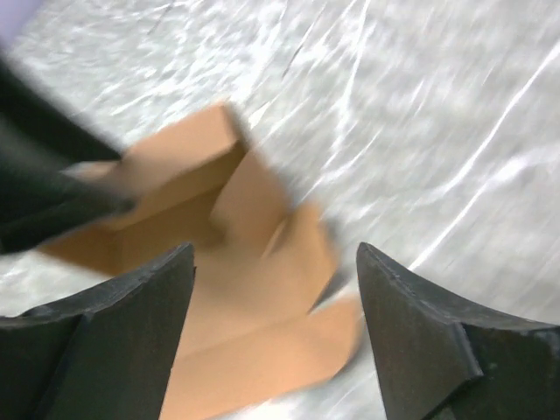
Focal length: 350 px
lens-to-cardboard at (205, 190) distance: 0.34 m.
the cardboard at (205, 190) lateral offset from jaws: Left 0.08 m.
